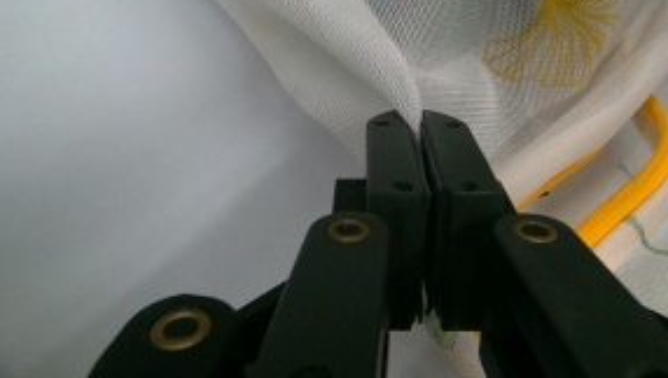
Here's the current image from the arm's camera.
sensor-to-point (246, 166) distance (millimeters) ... 136
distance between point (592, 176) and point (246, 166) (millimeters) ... 93
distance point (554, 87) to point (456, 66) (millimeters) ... 25
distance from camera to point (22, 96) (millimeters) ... 133
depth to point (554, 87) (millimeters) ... 118
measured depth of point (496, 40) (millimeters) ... 117
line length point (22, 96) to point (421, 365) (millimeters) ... 120
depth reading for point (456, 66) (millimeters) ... 118
